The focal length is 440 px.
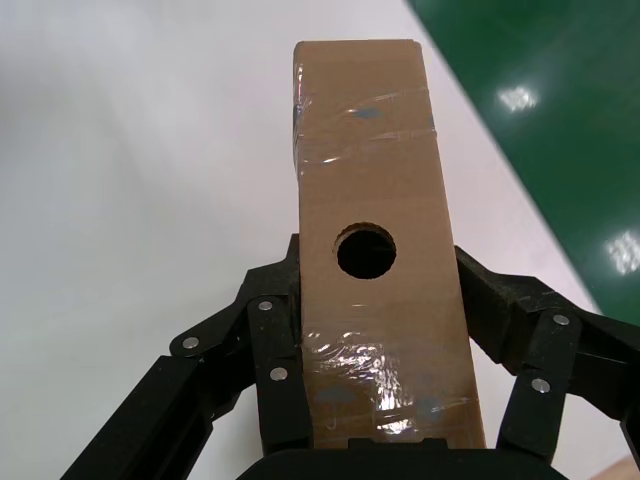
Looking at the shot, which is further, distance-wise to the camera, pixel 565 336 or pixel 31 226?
pixel 31 226

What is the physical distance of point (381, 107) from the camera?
0.501 ft

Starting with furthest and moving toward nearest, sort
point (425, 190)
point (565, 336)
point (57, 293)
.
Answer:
1. point (57, 293)
2. point (425, 190)
3. point (565, 336)

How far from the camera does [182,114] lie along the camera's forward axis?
1.451 feet

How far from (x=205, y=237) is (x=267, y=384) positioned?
32.0 cm

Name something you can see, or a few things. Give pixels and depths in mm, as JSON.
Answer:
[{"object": "box", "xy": [370, 171], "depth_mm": 143}]

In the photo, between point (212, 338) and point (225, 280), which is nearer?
point (212, 338)

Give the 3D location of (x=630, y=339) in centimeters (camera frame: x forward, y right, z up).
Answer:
(9.9, 7.4, -2.4)

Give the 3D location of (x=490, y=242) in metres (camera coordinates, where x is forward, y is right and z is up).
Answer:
(0.418, 0.167, -0.002)

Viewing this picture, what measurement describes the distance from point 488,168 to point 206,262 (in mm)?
302

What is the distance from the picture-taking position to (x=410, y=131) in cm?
14.9

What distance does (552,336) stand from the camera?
0.099m

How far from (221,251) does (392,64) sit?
0.877ft

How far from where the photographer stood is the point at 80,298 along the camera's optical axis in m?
0.367

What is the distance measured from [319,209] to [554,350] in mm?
77

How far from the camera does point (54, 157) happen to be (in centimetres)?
41.5

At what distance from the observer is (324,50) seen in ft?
0.538

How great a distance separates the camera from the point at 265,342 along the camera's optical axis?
0.331 feet
